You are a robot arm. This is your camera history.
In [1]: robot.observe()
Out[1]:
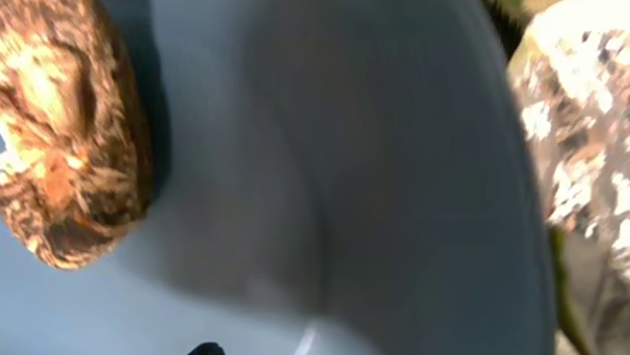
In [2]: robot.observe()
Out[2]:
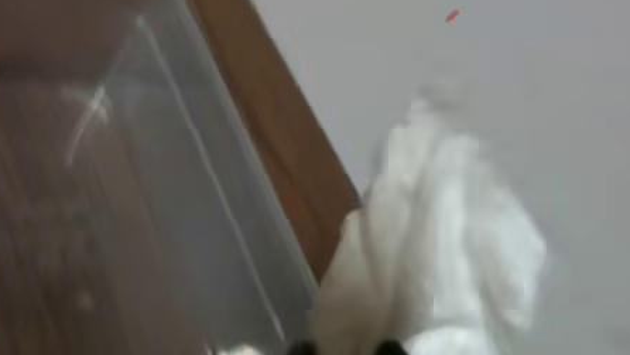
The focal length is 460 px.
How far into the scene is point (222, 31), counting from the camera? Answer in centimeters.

About 45.2 cm.

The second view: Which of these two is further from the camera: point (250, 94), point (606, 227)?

Point (250, 94).

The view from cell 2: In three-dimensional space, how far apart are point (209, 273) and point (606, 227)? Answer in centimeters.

About 26.9 cm.

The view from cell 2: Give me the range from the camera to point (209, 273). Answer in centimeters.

About 26.6 cm.

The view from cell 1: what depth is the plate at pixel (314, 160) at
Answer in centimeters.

About 10.0 cm.

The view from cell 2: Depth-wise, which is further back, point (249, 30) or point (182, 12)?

Point (249, 30).

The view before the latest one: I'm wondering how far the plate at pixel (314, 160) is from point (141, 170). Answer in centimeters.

About 3.9 cm.

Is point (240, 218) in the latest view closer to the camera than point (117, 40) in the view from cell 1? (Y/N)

N.

